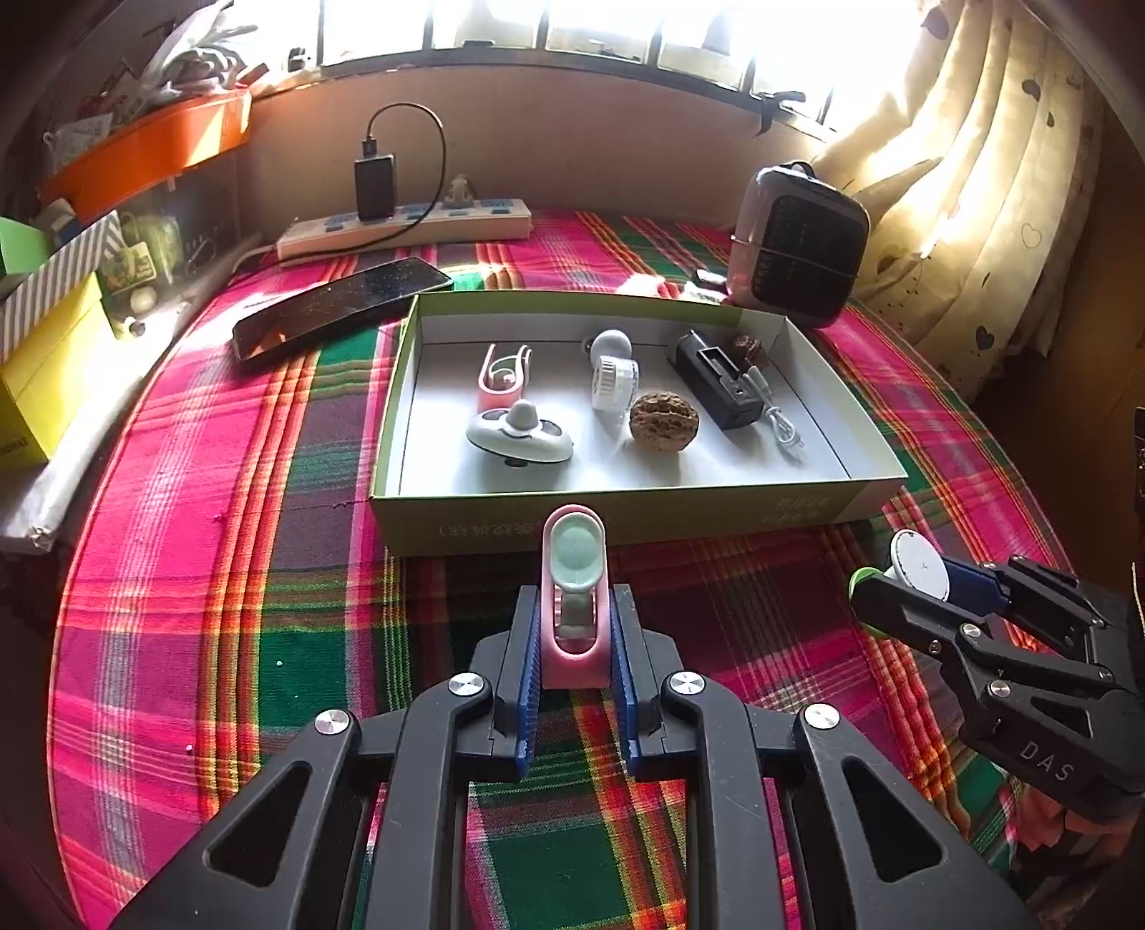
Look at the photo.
Operator: If the grey-white gadget shifted slightly left in the frame, would the horizontal distance between the grey-white gadget and the black phone shrink?
Robot: Yes
Operator: Sorting objects by depth in ascending order, with depth measured from the camera, which comes last, the charger or the walnut?
Robot: The charger
Operator: Were the black phone exchanged with an item placed at the very middle of the picture, in which direction, left or right, would the black phone be carried?
Robot: Right
Operator: Sweeping across the picture rightward, which of the walnut or the charger gets touched first?
Robot: The charger
Operator: Were both items moved onto the same ray from the camera without changing their distances, which would be the occluded one, the walnut or the charger?
Robot: The charger
